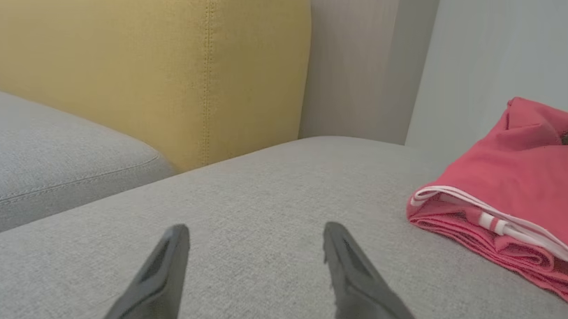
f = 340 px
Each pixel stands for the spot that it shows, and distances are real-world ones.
The distance of the point at (557, 232) from the point at (253, 42) is about 48.9 centimetres.
The distance from the camera to the point at (397, 8) is 66.2 centimetres.
The depth gap between the point at (313, 307) and the farther point at (460, 22) is 68.5 centimetres.
Along the camera's viewing axis, the point at (254, 202) is 28.3 centimetres out.
